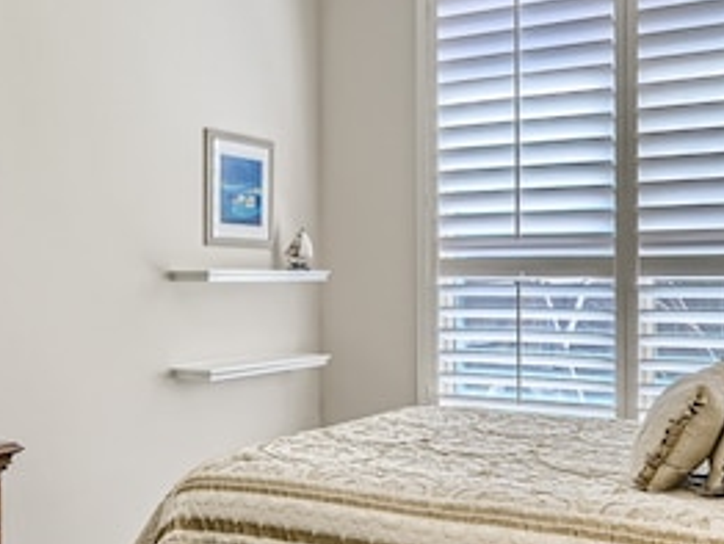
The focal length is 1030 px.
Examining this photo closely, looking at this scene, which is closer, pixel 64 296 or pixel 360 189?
pixel 64 296

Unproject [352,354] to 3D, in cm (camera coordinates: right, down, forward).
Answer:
(-5, 39, 491)

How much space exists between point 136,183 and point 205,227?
0.44 metres

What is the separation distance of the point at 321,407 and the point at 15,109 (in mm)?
2269

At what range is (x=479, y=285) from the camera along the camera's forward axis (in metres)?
4.61

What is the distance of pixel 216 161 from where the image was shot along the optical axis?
166 inches

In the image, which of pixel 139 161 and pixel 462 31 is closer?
pixel 139 161

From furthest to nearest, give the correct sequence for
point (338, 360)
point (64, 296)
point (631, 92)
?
point (338, 360) > point (631, 92) > point (64, 296)

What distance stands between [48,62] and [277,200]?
145 cm

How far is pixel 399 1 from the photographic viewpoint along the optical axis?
4.77 meters

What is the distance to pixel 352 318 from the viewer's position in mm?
4910

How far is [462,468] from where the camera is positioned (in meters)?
2.70

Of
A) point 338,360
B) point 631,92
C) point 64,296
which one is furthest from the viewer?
point 338,360

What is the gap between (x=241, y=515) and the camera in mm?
2520

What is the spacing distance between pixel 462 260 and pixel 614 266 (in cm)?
69

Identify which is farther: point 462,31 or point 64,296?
point 462,31

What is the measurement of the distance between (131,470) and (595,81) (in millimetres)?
2414

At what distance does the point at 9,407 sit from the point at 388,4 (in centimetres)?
262

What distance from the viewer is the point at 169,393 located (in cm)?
397

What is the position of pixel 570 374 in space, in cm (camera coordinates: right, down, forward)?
(86, 42, 436)

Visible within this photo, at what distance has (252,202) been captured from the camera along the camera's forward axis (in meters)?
4.46

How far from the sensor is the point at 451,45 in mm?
4637

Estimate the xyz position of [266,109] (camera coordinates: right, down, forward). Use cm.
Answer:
(-43, -73, 458)
